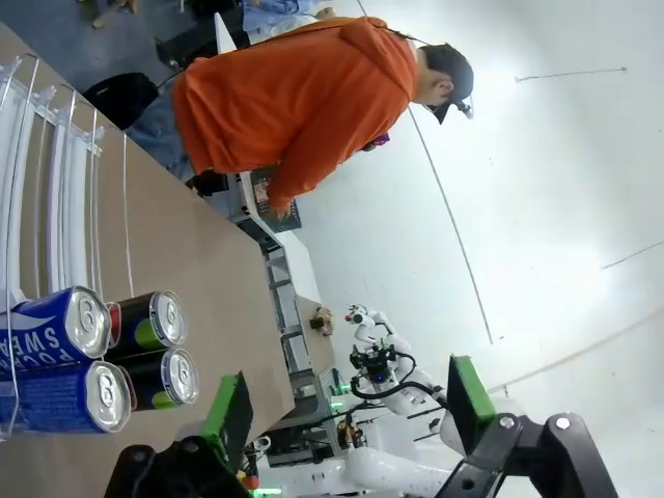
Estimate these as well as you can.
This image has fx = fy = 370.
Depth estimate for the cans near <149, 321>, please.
0.31 meters
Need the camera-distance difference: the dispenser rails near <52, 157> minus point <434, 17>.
-4.32 meters
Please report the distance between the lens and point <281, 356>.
1.26 meters
